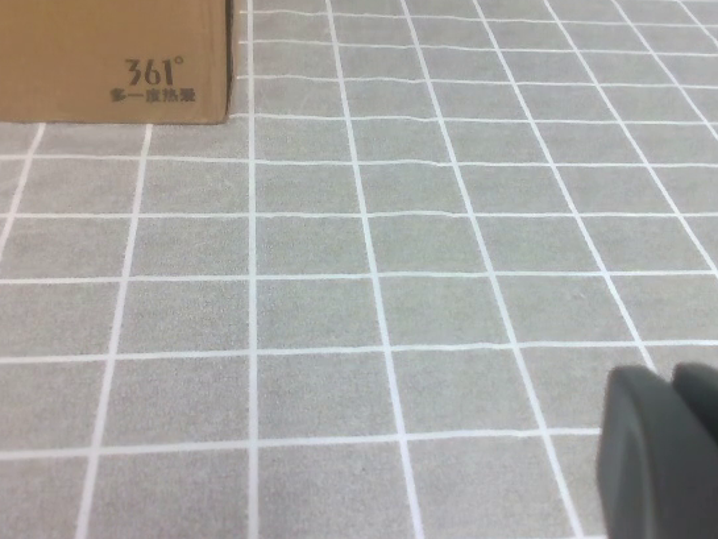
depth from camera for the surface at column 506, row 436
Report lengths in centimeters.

25.3 centimeters

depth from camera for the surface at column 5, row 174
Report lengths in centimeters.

32.9 centimeters

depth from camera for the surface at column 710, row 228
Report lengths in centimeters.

34.2 centimeters

